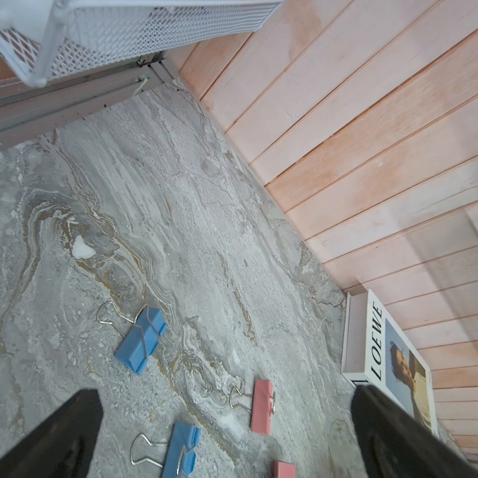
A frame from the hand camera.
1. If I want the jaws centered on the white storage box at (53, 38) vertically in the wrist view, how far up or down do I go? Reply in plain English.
Estimate: 10.9 centimetres up.
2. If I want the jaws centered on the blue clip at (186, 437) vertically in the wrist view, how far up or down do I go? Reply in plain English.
Estimate: 15.8 centimetres down.
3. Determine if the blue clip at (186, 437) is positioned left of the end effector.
yes
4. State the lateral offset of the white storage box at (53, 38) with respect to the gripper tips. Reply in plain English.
It comes to 6.9 centimetres left.
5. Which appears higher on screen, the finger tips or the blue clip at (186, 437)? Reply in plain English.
In the photo, the finger tips appear higher than the blue clip at (186, 437).
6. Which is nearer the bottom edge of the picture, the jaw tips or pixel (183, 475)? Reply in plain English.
Pixel (183, 475) is nearer the bottom of the picture than the jaw tips.
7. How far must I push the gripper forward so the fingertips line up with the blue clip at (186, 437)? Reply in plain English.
Roughly 7.6 centimetres ahead of the tips.
